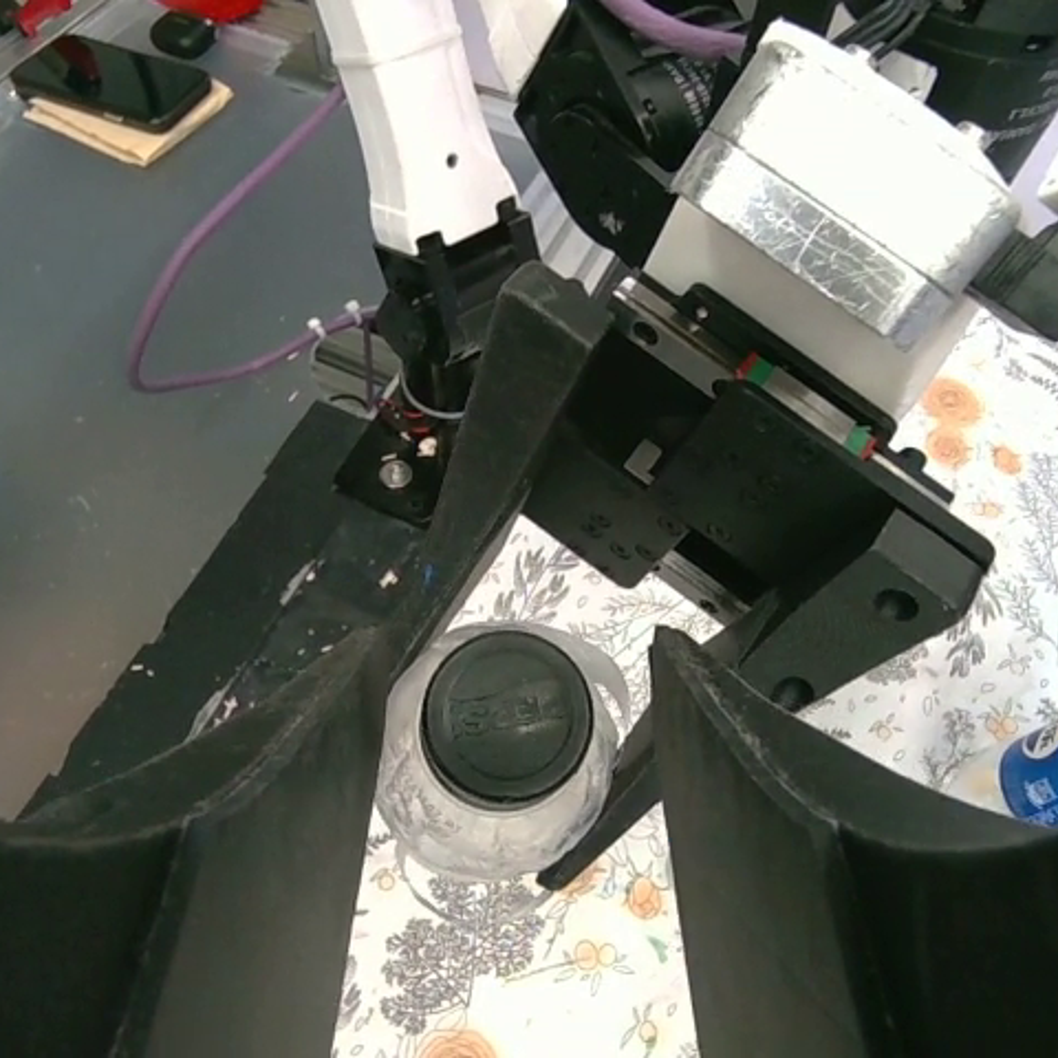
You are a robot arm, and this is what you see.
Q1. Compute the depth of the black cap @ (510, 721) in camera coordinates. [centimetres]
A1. 14.3 cm.

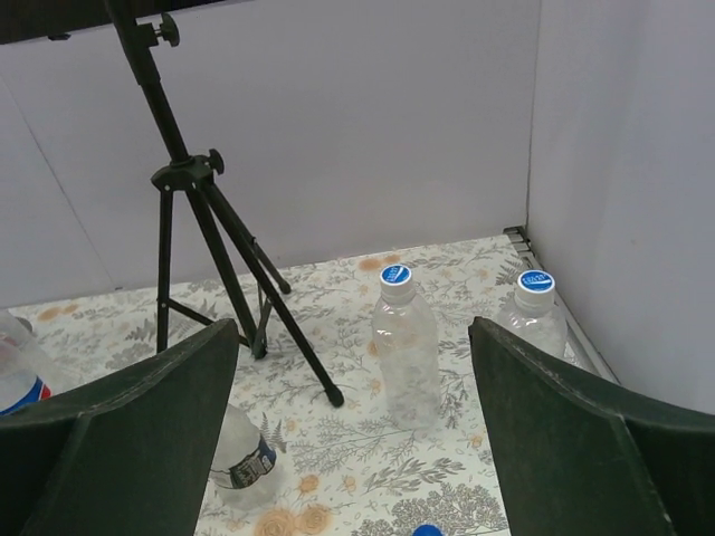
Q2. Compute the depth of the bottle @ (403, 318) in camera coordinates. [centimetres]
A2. 40.2 cm.

